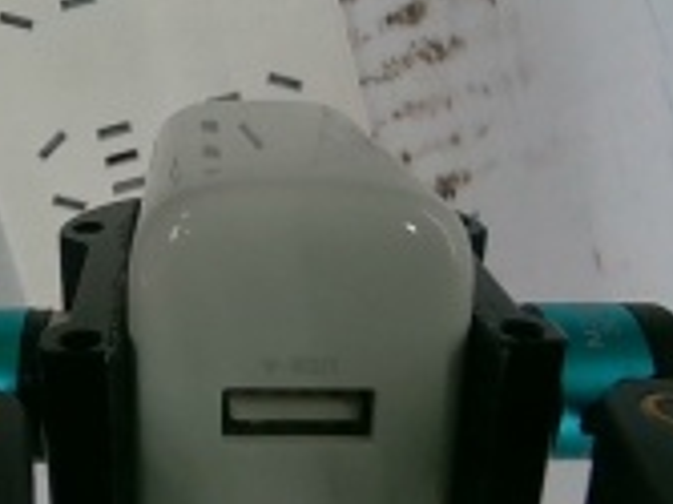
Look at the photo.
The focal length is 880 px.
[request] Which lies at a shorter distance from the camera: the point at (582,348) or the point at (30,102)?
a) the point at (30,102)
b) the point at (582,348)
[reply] b
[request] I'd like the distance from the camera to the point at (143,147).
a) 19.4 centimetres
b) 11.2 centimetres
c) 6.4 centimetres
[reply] a
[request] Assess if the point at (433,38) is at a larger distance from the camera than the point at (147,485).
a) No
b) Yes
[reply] b
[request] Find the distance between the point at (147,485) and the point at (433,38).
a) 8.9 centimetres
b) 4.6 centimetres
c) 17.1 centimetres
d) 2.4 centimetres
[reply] c
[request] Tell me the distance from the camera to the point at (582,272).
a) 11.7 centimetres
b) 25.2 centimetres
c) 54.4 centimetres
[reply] b
